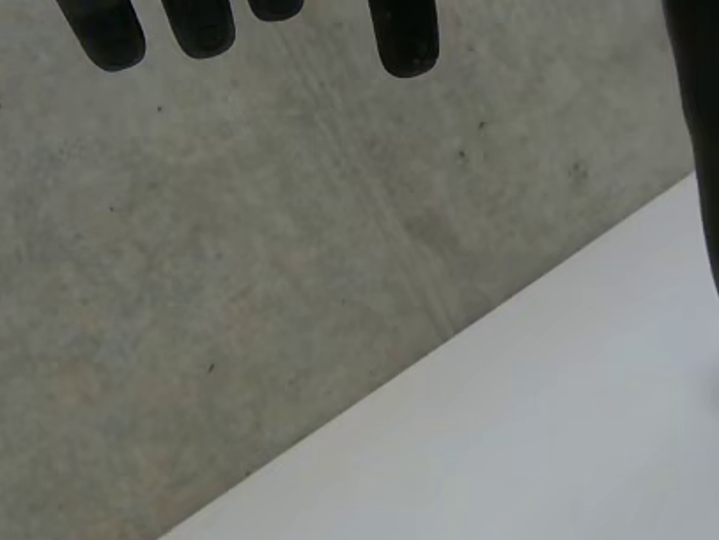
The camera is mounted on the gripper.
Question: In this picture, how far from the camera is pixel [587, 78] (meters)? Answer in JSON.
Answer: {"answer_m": 0.729}

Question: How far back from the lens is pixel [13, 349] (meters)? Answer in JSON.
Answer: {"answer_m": 0.576}

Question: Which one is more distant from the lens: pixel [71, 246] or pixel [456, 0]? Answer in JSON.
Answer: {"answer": "pixel [456, 0]"}

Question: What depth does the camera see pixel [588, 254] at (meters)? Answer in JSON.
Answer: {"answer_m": 0.693}

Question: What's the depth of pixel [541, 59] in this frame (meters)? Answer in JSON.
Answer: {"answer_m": 0.711}

